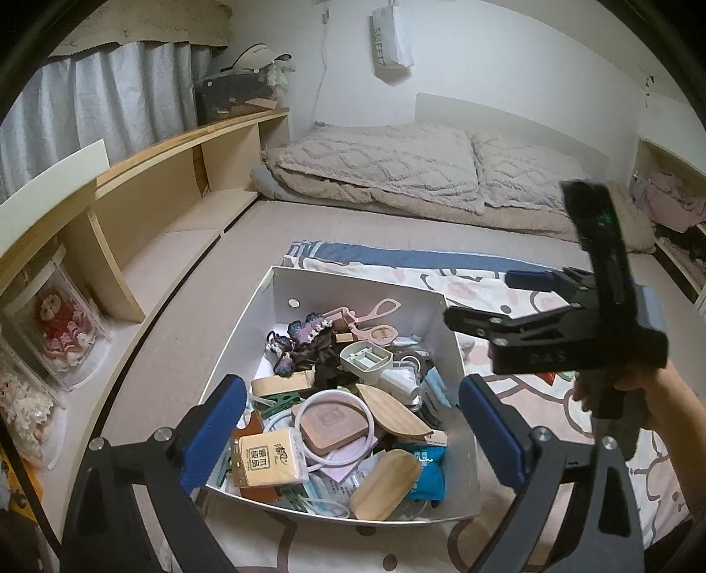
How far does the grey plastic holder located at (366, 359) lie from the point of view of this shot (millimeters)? 334 mm
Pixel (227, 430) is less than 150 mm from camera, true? yes
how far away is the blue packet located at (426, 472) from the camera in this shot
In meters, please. 0.242 m
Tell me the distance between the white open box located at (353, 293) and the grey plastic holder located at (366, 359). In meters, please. 0.109 m
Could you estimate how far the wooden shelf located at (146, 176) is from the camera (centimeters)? 56.7 cm
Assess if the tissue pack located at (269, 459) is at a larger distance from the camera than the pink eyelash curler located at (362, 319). no
